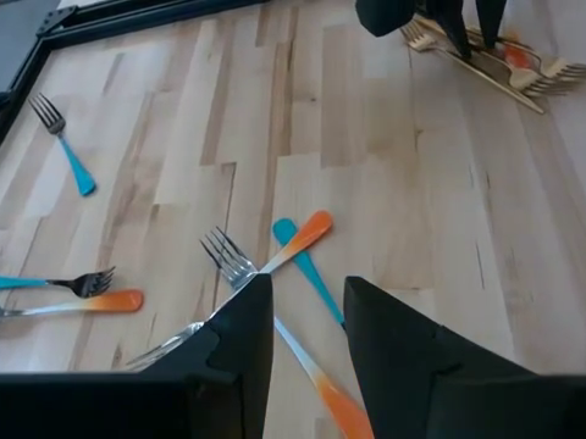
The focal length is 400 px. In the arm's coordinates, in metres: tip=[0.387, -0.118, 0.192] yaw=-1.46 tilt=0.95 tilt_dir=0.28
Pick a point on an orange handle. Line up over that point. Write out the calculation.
Orange handle: pixel (337, 403)
Going straight down, the gripper lands at: (356, 405)
Error right in the picture ≈ -0.012 m
Error up in the picture ≈ 0.001 m
Picture right, in the arm's axes = (cos(yaw), sin(yaw)) = (cos(-1.46), sin(-1.46)) = (0.111, -0.994)
Picture up, in the arm's axes = (-sin(yaw), cos(yaw)) = (0.994, 0.111)
Move = error right × picture right + error up × picture up = -0.012 × (0.111, -0.994) + 0.001 × (0.994, 0.111) = (0.000, 0.012) m
Target = tip + move = (0.387, -0.118) + (0.000, 0.012) = (0.387, -0.106) m
Length of the move = √(0.000² + 0.012²) = 0.012 m
Lined up before moving (within 0.02 m)? 0.012 < 0.02, so yes
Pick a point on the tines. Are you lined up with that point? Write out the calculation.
Tines: pixel (227, 255)
Going straight down, the gripper lands at: (356, 405)
Error right in the picture ≈ -0.100 m
Error up in the picture ≈ 0.128 m
Picture right, in the arm's axes = (cos(yaw), sin(yaw)) = (cos(-1.46), sin(-1.46)) = (0.111, -0.994)
Picture up, in the arm's axes = (-sin(yaw), cos(yaw)) = (0.994, 0.111)
Move = error right × picture right + error up × picture up = -0.100 × (0.111, -0.994) + 0.128 × (0.994, 0.111) = (0.116, 0.114) m
Target = tip + move = (0.387, -0.118) + (0.116, 0.114) = (0.503, -0.004) m
Length of the move = √(0.116² + 0.114²) = 0.163 m
Lined up (within 0.02 m)? 0.163 ≥ 0.02, so no
